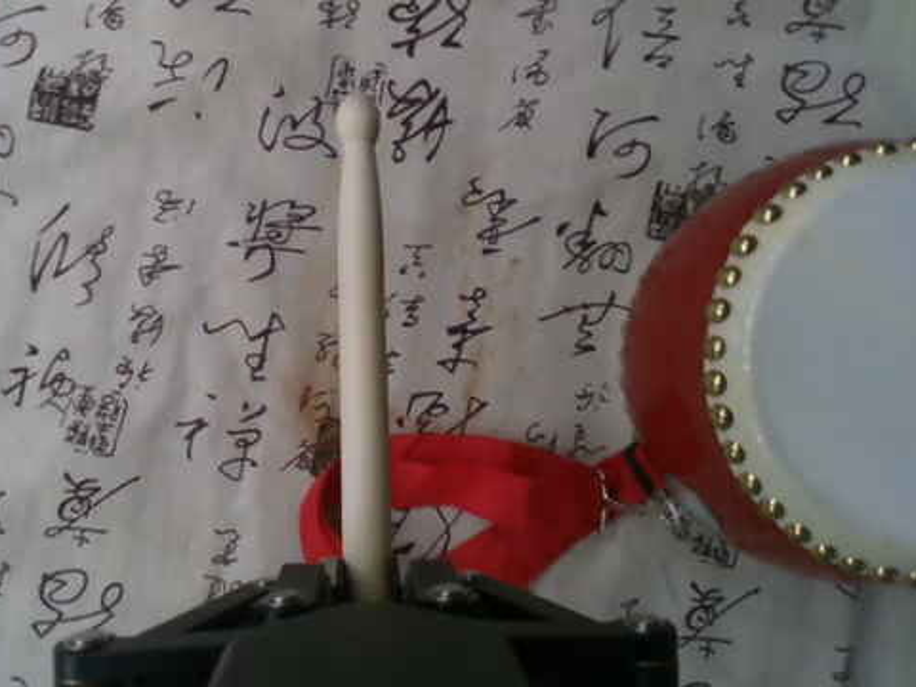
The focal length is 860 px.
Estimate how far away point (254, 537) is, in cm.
41.0
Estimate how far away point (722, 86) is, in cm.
43.1
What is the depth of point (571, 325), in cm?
42.5
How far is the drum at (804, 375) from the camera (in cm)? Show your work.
Physical span ≈ 16.3 cm
Edges: (804, 153), (804, 573)
Span in pixels = 573 − 153 = 420 px
Distance = focal length × physical span ÷ span in pixels = 860 × 16.3 ÷ 420 = 33.4 cm
